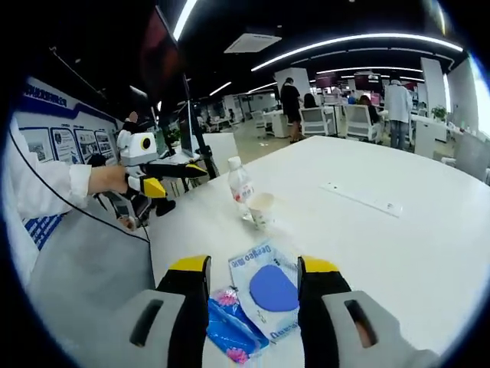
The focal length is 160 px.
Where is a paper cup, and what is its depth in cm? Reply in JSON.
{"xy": [259, 203], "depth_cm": 37.7}
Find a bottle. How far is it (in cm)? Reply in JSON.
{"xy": [239, 179], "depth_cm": 40.4}
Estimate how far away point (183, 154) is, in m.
0.783
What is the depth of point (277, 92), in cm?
518.7
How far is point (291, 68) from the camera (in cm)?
447.4
